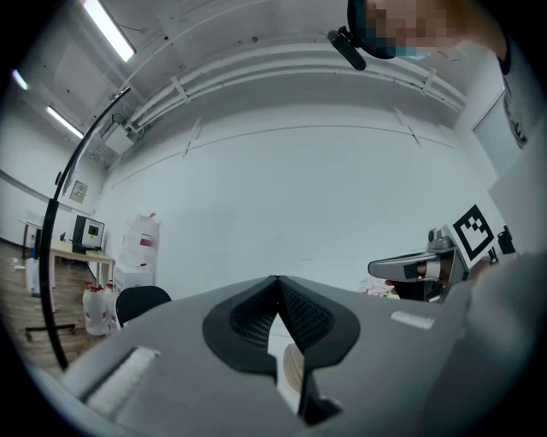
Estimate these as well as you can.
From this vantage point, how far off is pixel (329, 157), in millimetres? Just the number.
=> 861
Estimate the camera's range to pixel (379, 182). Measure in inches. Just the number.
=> 29.2
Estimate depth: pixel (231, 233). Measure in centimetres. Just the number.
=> 81.1
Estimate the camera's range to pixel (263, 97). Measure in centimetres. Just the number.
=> 131.3
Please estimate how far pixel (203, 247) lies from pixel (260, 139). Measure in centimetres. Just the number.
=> 98.1
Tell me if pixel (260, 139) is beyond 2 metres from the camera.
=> no
